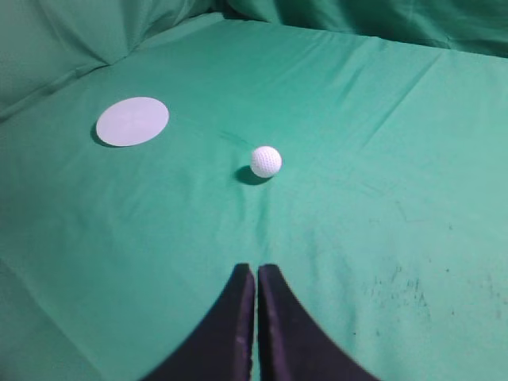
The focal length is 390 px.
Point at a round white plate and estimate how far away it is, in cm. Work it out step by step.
Location: (136, 119)
Endpoints: (97, 130), (168, 112)
Span in pixels = √((168 − 97)² + (130 − 112)²) = 73 px
Actual span ≈ 12.1 cm
Distance from the camera = focal length × actual span ÷ span in pixels = 390 × 12.1 ÷ 73 = 64.6 cm
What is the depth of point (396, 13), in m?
0.711
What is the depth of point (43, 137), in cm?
68.9
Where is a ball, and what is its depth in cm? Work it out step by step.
Location: (267, 160)
Endpoints: (251, 162), (282, 162)
Span in pixels = 282 − 251 = 31 px
Actual span ≈ 4.0 cm
Distance from the camera = focal length × actual span ÷ span in pixels = 390 × 4.0 ÷ 31 = 50.3 cm
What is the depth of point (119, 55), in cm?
87.5
